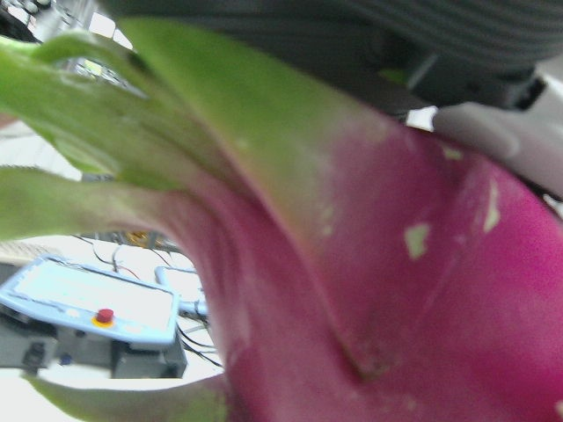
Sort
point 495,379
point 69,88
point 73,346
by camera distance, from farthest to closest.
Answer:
1. point 73,346
2. point 69,88
3. point 495,379

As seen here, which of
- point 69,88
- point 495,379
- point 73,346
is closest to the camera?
point 495,379

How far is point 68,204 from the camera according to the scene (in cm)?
10.5

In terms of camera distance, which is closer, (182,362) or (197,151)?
(197,151)

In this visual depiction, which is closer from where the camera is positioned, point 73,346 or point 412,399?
point 412,399

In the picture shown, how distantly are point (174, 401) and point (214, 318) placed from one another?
22mm

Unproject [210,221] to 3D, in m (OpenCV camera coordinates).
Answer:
(-0.017, 0.003, 0.093)

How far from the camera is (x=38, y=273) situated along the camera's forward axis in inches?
30.14

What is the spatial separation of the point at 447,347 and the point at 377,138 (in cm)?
4.3

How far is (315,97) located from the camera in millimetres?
84

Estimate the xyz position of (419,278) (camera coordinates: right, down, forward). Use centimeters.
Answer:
(2.7, 1.3, 7.9)

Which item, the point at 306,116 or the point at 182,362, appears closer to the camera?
the point at 306,116

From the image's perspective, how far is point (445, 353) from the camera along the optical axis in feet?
0.255

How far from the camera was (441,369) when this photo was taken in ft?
0.254

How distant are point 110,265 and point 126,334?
15.16 inches

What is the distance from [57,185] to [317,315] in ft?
0.249

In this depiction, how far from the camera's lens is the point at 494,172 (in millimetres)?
82

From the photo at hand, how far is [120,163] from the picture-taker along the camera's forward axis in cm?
9.9

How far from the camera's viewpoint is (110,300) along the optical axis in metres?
0.777

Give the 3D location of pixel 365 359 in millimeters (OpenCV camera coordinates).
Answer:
(16, 29, 80)

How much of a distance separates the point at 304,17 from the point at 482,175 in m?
0.046

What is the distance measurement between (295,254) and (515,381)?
48mm

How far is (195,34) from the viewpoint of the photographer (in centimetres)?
8.5
